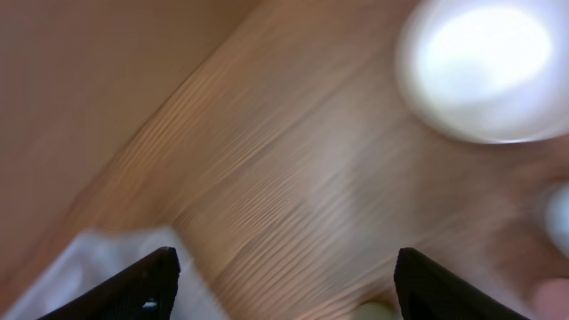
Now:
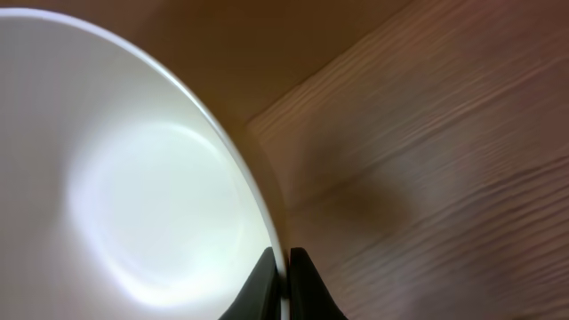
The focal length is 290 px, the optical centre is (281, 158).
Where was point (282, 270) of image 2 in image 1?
on the gripper
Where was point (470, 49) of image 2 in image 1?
[347, 12]
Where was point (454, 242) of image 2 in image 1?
[359, 192]
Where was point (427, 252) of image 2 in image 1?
[338, 206]
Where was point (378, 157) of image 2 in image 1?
[283, 127]
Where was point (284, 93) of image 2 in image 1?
[185, 79]
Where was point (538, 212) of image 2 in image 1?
[418, 152]
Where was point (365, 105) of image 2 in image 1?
[264, 79]
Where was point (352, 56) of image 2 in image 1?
[244, 32]
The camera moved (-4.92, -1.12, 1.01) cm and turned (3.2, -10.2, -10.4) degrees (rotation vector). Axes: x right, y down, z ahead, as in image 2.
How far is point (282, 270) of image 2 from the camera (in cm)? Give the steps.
Match in image 1: it moves with the camera, so can't triangulate
Estimated depth ≈ 8.0 cm
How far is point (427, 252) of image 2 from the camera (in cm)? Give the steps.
Match in image 1: (338, 206)
Lens distortion: small
With the camera's turn undone = (338, 206) rotated by (-3.2, 10.2, 10.4) degrees = (383, 241)
Shift in x = 383 - 427 = -44 px
Pixels from centre = 383 - 281 = 102 px
Depth = (focal length × move right - pixels from centre × move ahead) / shift = (290 × (-4.92) - 102 × 1.01) / (-44) = (-1426.8 - 103.02) / (-44) = -1529.82 / (-44) = 34.8 cm
